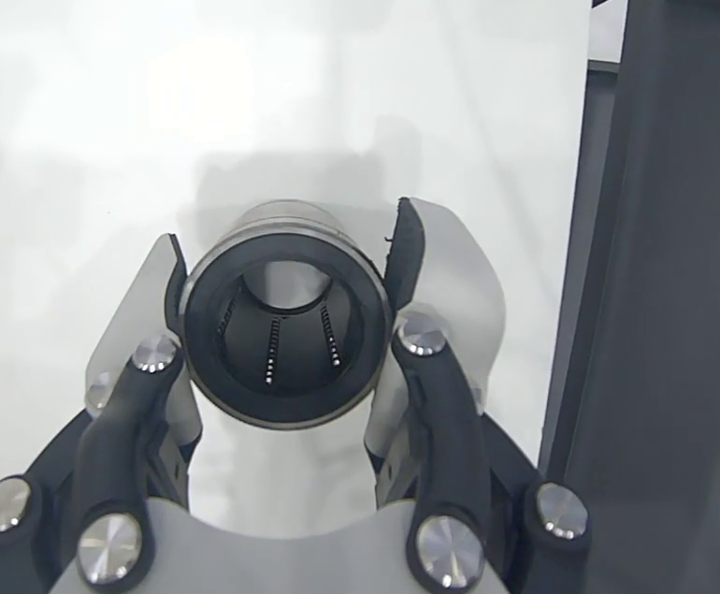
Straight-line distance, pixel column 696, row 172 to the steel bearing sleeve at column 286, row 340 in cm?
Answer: approx. 44.9 cm
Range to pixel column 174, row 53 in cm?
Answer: approx. 13.6 cm
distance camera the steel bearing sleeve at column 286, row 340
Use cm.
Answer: approx. 13.3 cm
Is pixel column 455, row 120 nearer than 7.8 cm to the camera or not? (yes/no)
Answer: no
